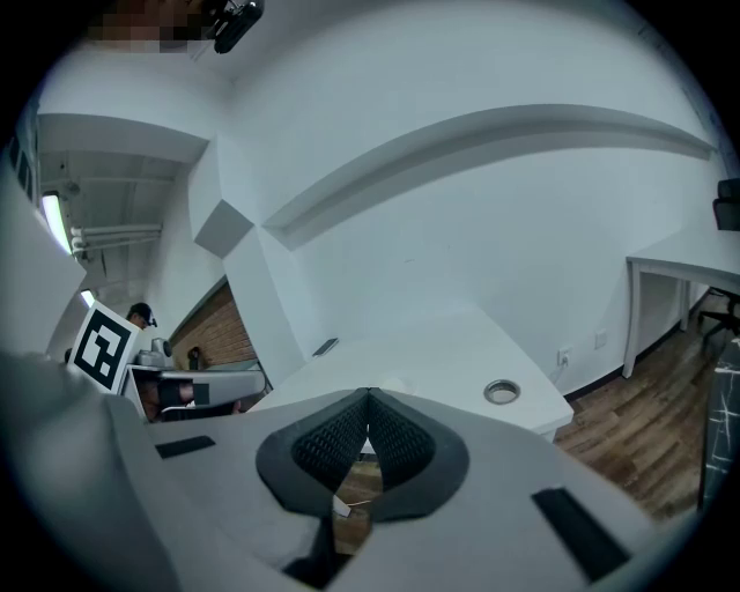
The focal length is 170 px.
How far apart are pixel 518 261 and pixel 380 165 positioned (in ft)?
2.335

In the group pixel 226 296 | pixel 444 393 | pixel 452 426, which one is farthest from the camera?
pixel 226 296

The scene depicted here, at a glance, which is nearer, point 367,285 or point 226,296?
point 367,285

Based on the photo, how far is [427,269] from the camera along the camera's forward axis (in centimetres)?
71.8

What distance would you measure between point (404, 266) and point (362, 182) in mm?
438

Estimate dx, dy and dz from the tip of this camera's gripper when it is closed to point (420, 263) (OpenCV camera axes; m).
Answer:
(0.221, -0.208, 0.615)

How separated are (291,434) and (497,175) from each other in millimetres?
933

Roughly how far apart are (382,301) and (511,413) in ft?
2.146

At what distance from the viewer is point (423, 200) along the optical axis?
66.2 centimetres

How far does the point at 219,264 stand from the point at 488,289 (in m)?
1.560

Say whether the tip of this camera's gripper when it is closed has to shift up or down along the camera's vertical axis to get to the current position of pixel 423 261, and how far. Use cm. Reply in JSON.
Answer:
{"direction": "up", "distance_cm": 21.3}

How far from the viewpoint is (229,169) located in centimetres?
60.2

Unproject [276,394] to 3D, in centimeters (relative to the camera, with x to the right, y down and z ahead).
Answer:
(-32.8, 33.6, 53.0)

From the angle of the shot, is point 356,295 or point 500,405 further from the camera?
point 356,295

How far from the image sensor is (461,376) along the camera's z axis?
1.115 ft

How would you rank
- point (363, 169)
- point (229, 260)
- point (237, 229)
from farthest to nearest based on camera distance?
point (229, 260) > point (237, 229) > point (363, 169)

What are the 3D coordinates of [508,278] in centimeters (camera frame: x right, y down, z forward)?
(57.3, -8.9, 61.5)

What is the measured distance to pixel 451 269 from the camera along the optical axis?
0.686 meters

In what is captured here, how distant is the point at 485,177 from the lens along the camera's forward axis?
0.560m

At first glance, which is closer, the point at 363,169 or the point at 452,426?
the point at 452,426

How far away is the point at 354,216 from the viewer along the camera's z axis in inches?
30.12

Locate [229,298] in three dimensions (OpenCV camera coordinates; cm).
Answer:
(-111.6, -0.5, 117.3)

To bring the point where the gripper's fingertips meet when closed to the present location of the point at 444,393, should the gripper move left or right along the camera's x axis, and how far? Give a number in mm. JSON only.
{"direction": "right", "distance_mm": 157}

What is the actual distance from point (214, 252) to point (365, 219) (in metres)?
0.900

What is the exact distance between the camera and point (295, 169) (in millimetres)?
636

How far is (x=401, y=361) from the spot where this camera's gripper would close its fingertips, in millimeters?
433

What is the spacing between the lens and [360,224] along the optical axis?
2.511ft
